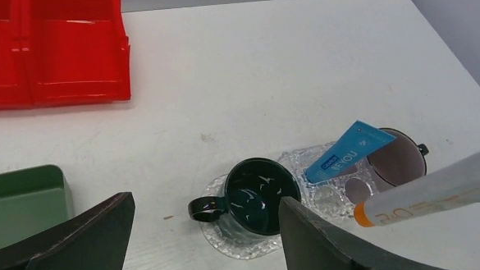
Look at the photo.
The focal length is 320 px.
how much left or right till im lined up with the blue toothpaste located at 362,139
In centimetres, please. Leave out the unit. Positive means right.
+16.1
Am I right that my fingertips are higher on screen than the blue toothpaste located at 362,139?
no
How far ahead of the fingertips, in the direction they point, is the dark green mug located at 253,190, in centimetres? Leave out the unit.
16.0
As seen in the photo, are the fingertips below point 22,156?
yes
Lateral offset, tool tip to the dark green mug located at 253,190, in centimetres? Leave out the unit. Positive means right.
+5.1
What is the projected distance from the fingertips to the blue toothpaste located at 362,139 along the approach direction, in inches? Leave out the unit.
6.4
